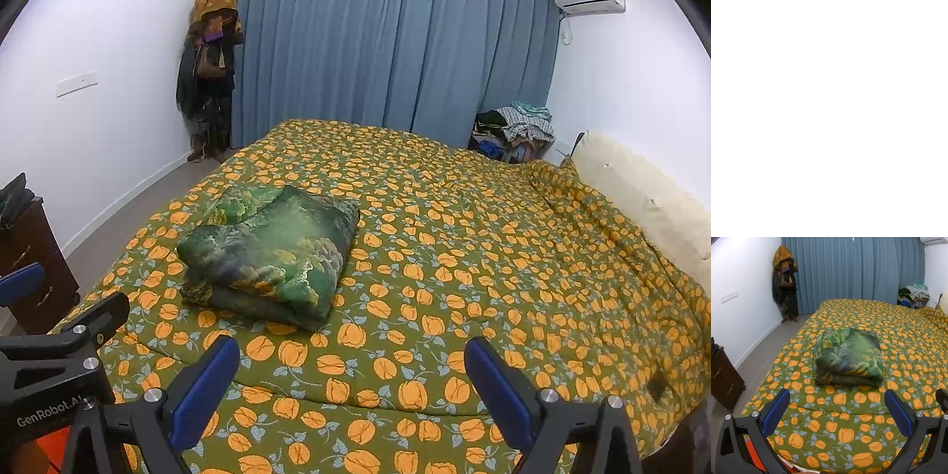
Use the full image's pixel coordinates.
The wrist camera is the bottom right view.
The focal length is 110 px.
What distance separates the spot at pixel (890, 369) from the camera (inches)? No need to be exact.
about 19 inches
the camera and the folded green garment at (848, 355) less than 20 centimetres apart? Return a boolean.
false
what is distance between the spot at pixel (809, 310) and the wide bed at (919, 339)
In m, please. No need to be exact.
about 2.44 metres
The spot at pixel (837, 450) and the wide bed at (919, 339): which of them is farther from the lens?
the wide bed at (919, 339)
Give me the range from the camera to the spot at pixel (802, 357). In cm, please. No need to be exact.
about 59 centimetres
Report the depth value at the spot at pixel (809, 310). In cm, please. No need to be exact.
about 258 centimetres
